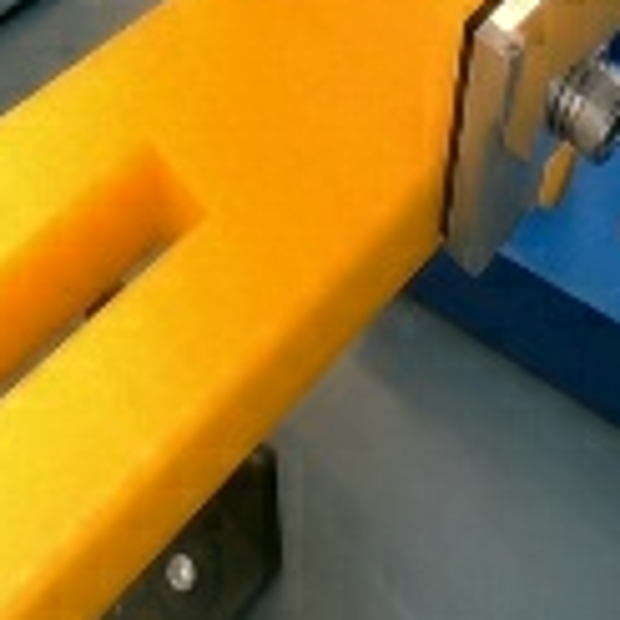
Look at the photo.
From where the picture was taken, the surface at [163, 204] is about 5.1 inches away.
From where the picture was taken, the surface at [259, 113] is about 5.1 inches away.
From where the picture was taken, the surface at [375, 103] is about 5.2 inches away.
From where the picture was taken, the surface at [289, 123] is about 5.1 inches away.
